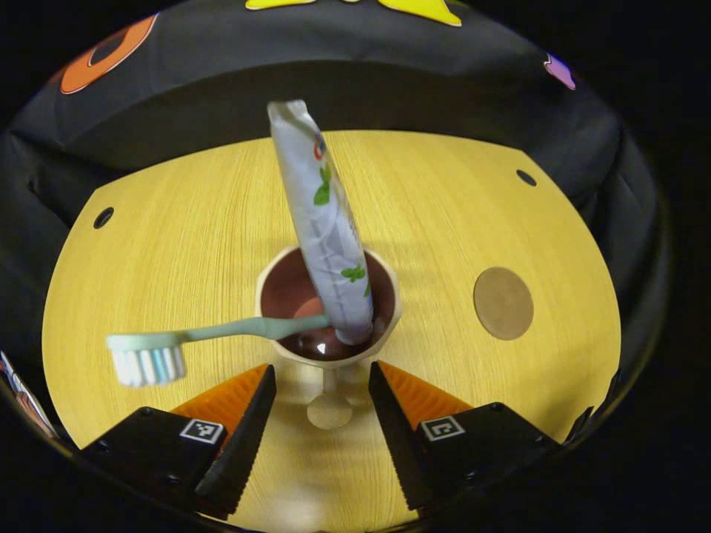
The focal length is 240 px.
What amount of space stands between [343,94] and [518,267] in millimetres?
397

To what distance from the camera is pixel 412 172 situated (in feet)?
1.062

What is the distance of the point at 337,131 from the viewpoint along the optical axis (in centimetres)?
37.1

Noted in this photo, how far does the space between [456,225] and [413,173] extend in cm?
11.6

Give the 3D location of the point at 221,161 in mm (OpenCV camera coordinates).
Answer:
(-221, -208, 321)

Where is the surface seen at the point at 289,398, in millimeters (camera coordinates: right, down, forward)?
(-52, 125, 163)

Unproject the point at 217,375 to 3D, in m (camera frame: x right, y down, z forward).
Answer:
(-0.119, 0.110, 0.162)

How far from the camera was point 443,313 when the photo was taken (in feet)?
0.693

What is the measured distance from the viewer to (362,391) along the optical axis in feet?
0.566

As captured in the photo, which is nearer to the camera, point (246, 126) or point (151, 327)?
point (151, 327)

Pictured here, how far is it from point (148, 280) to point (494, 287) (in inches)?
15.63

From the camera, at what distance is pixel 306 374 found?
6.94 inches

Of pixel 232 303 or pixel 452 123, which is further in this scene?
pixel 452 123

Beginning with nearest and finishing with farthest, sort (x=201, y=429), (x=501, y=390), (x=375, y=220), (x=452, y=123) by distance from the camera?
1. (x=201, y=429)
2. (x=501, y=390)
3. (x=375, y=220)
4. (x=452, y=123)

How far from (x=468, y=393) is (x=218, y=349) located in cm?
23.4

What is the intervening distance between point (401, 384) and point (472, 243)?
21.3 centimetres

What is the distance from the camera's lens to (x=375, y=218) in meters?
0.264

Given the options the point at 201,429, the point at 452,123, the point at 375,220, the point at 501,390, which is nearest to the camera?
the point at 201,429

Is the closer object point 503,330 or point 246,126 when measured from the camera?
point 503,330

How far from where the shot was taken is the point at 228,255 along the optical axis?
22.8cm

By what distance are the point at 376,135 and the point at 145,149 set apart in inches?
17.85

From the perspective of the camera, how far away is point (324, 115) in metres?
0.335

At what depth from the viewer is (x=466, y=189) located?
31.9 centimetres
